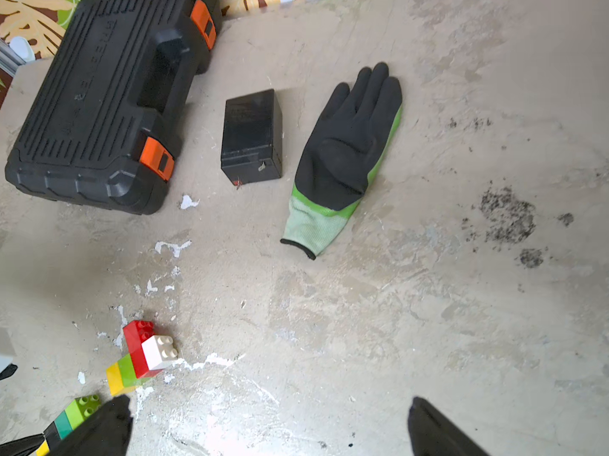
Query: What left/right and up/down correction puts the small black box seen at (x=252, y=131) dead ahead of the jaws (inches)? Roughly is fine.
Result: left 1, up 2
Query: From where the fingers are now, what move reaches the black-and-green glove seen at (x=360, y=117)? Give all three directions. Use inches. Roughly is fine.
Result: right 5, up 3, forward 13
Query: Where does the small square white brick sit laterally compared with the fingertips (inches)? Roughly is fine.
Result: left 5
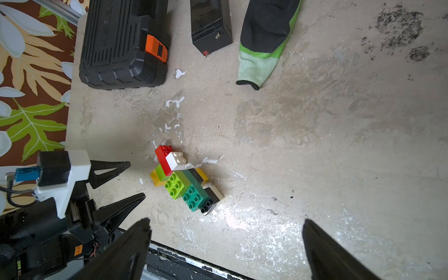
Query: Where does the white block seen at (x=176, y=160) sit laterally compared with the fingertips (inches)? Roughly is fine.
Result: left 4
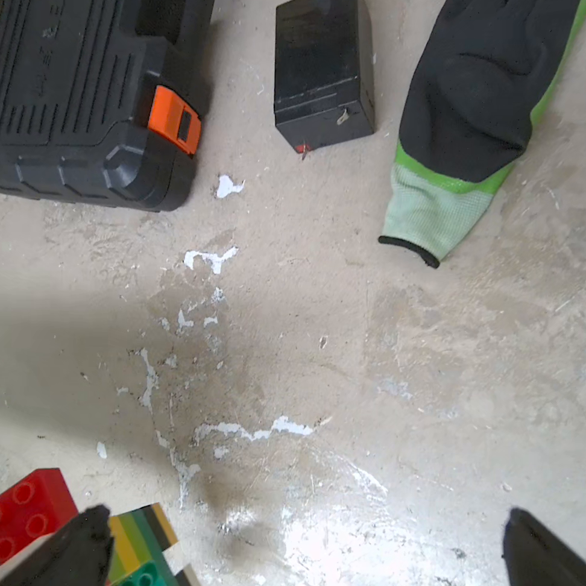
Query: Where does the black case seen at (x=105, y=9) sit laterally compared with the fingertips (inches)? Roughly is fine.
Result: left 7
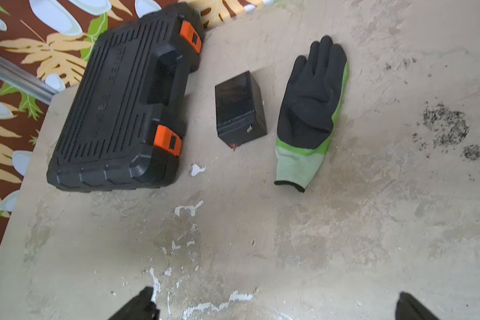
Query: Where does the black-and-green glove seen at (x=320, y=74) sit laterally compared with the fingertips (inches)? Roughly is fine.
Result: right 3
